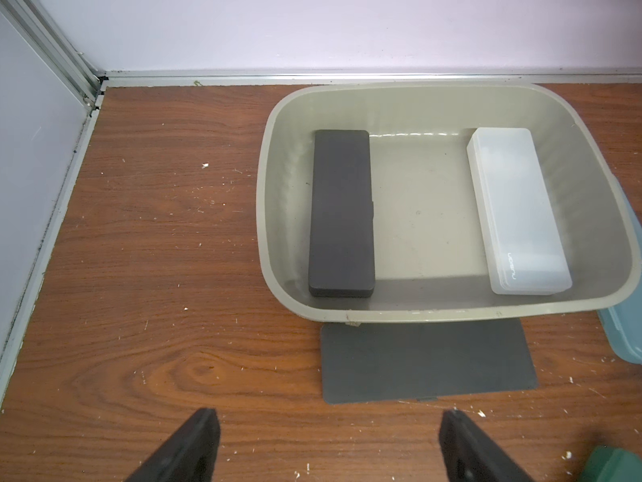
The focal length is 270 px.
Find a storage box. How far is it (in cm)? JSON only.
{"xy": [421, 121], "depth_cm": 35.0}
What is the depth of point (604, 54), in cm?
42.5
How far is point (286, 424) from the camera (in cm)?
25.5
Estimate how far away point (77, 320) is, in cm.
28.9
